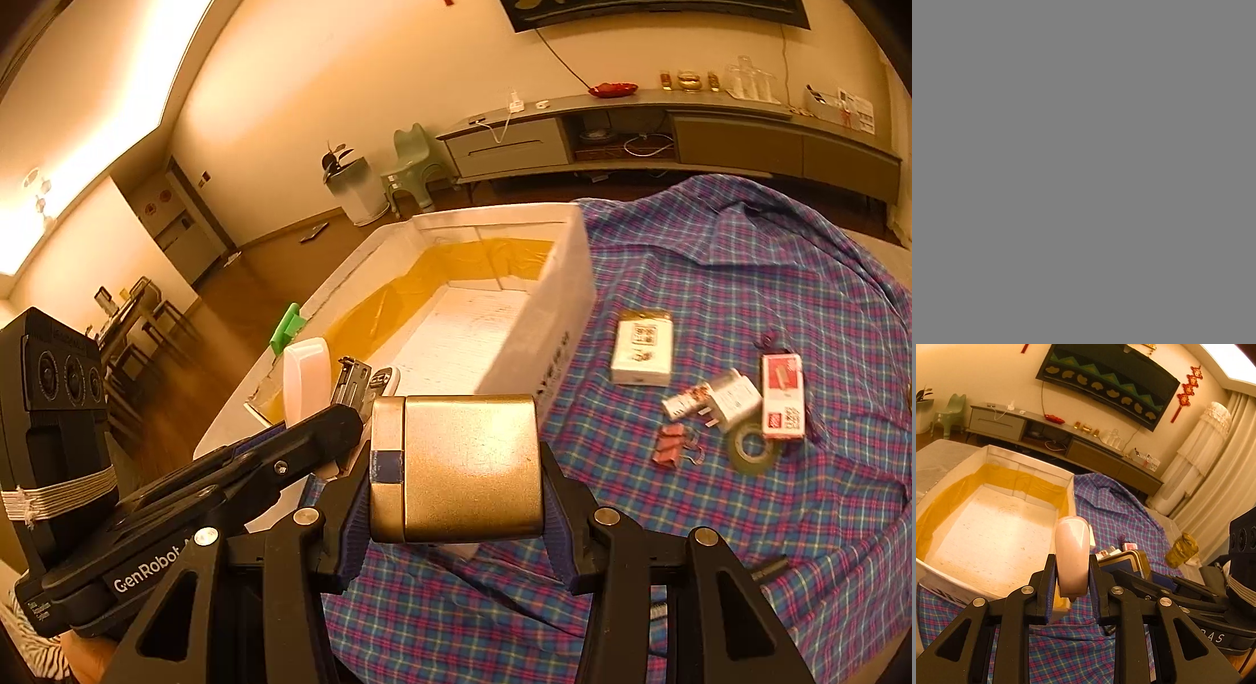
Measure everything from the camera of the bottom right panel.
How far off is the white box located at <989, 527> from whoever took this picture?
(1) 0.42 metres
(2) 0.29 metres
2
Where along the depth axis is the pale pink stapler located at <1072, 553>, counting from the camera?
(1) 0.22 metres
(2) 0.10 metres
2
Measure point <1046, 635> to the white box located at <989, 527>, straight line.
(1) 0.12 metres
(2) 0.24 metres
2
